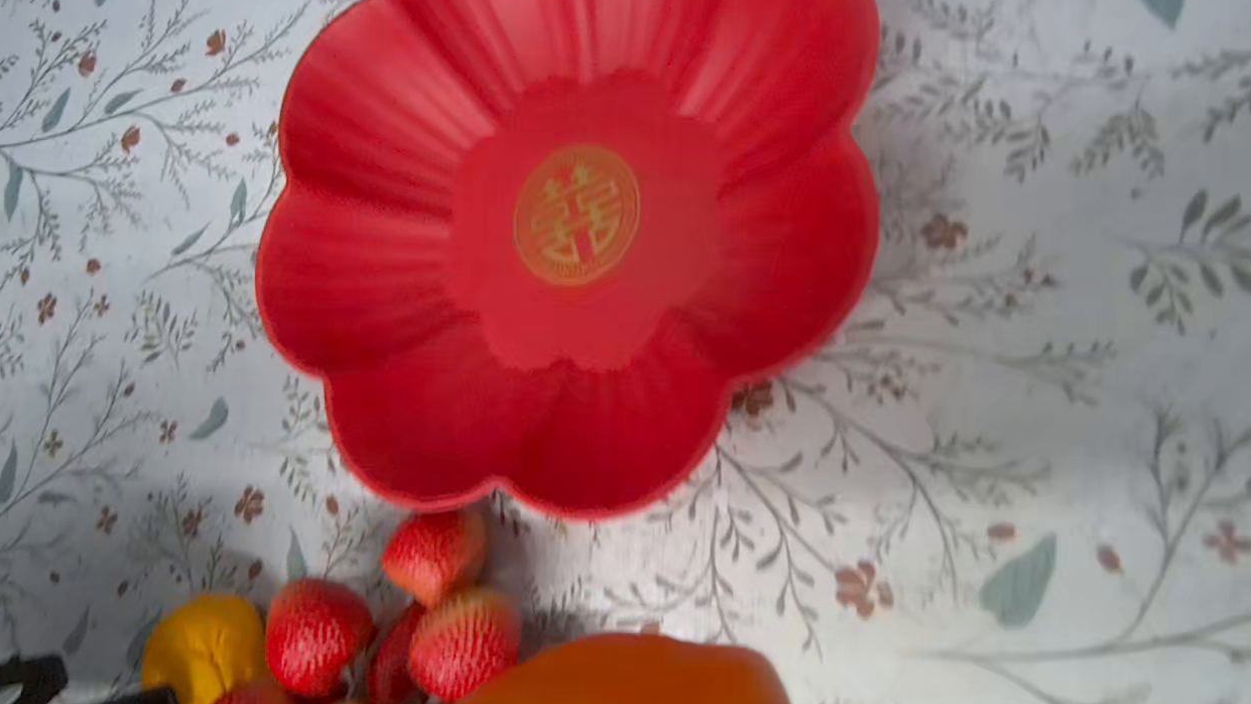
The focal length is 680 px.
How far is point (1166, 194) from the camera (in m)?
0.23
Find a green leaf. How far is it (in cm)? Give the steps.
Position in the image: (1016, 585)
Endpoints: (994, 615), (1056, 553)
Size in pixels = √((1056 - 994)² + (615 - 553)²) = 88 px
True size ≈ 2.8 cm
Distance from the camera = focal length · true size / size in pixels = 680 · 2.8 / 88 = 21.6 cm
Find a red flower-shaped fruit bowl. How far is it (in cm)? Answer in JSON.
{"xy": [573, 224], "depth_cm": 29.9}
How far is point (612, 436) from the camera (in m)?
0.26
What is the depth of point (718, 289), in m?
0.27
